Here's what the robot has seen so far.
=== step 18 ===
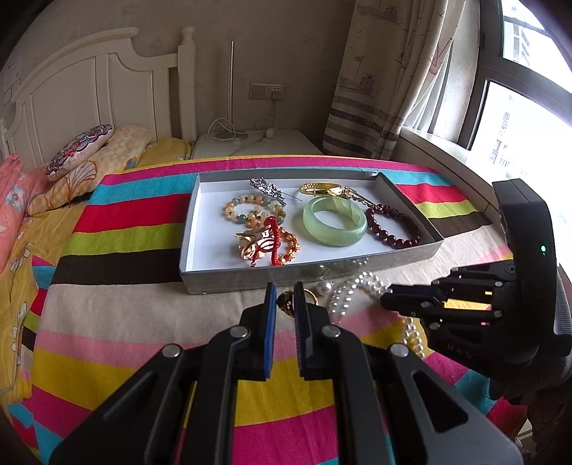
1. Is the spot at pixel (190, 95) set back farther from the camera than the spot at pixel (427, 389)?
yes
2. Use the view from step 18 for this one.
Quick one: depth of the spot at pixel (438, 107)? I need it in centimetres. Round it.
around 59 cm
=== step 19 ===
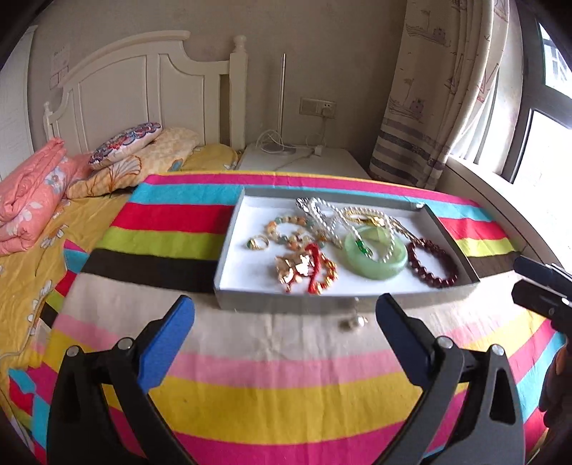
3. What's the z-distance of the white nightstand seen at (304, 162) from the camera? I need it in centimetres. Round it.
around 85 cm
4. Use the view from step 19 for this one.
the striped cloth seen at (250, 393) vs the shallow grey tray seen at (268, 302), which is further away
the shallow grey tray
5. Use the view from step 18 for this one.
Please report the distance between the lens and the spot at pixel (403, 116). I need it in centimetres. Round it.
around 54 cm
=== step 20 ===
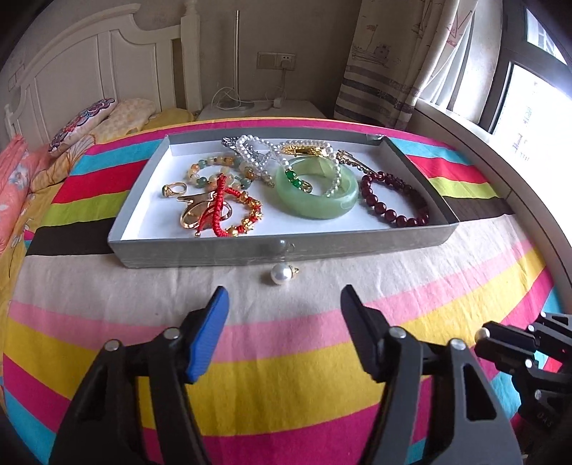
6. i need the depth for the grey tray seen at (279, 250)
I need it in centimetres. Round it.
around 14 cm
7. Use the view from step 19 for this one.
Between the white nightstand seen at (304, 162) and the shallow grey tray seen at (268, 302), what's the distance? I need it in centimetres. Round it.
around 77 cm
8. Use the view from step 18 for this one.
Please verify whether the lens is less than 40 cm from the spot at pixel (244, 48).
no
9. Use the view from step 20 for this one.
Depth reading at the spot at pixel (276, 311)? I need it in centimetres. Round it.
around 13 cm
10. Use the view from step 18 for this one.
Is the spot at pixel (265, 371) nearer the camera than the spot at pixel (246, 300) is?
yes
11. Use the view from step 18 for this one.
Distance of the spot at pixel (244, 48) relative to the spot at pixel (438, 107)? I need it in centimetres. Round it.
around 86 cm
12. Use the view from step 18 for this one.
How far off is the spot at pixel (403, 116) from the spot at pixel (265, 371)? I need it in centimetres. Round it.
around 73 cm
